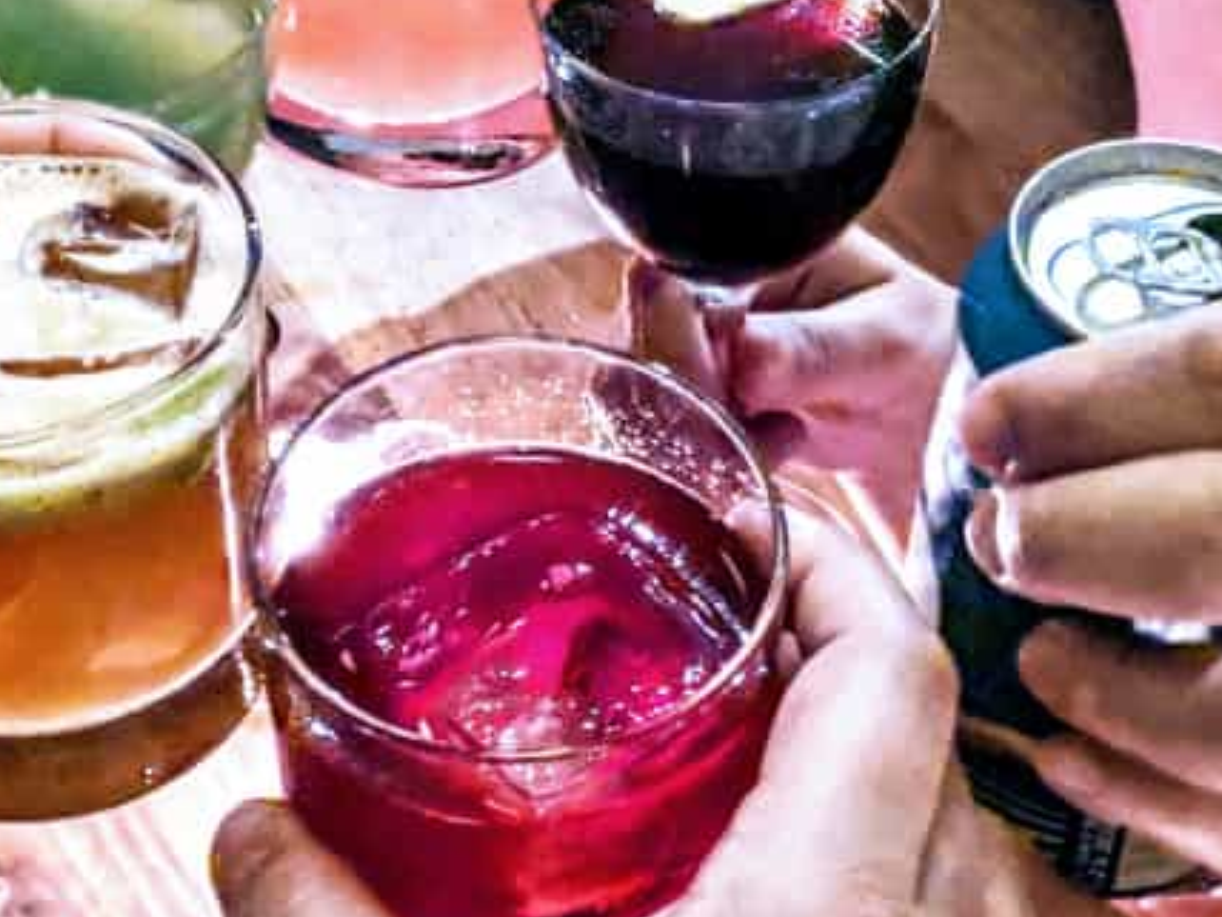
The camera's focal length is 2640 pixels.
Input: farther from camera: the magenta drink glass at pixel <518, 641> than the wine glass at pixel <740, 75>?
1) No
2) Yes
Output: 1
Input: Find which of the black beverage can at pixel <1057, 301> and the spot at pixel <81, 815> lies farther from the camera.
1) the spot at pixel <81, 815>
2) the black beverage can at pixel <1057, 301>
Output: 1
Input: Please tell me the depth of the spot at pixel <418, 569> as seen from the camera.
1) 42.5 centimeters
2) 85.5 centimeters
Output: 1
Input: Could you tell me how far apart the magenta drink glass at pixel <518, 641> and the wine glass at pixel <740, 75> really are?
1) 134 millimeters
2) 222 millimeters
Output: 1
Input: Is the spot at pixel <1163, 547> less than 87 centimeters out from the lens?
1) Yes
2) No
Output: 1
